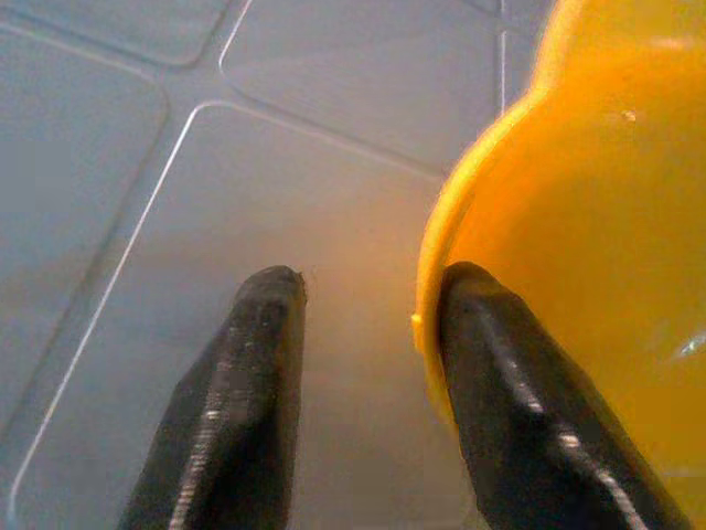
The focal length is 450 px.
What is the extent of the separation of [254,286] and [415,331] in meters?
0.034

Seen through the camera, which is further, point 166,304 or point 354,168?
point 354,168

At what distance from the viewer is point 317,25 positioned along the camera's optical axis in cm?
13.7

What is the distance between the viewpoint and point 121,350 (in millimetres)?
93

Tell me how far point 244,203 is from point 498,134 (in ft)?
0.205

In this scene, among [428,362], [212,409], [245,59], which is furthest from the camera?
[245,59]

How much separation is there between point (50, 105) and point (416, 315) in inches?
3.76

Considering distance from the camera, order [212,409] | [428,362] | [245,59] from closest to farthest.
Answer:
[212,409] < [428,362] < [245,59]

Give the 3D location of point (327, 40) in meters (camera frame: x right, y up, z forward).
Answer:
(-0.008, 0.067, 0.137)

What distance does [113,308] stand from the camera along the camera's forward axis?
9.4 cm

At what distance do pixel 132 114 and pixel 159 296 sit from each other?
0.047m

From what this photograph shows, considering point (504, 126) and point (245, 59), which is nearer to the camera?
point (504, 126)

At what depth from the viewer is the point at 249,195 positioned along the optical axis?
0.114 meters

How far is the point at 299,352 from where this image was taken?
0.078 m

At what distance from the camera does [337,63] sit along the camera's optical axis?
0.137m

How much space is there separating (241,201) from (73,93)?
46 millimetres

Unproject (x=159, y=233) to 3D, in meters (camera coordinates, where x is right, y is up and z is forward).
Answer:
(-0.045, 0.006, 0.103)

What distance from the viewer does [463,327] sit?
0.077 m

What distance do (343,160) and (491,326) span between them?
7.3 centimetres

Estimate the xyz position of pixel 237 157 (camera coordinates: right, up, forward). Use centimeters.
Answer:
(-3.0, 2.6, 11.6)

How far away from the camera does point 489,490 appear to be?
0.223ft

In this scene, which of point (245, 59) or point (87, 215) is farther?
point (245, 59)

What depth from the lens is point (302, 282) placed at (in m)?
0.090
